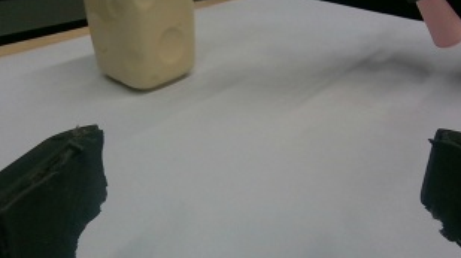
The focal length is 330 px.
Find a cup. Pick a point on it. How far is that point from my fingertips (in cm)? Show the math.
Where the fingertips would meet: at (260, 148), depth: about 11.4 cm
Cup: at (139, 18), depth: about 27.0 cm
Ahead = object depth - fingertip depth = 27.0 - 11.4 = 15.6 cm
Right of the fingertips: about -8.8 cm
Down from the fingertips: about -9.8 cm
Straight-line distance = sqrt(ahead^2 + right^2 + down^2) = sqrt(15.6^2 + (-8.8)^2 + (-9.8)^2) = 20.4 cm
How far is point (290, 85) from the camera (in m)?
0.34
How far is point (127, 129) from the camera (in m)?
0.26
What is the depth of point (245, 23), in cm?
51.3
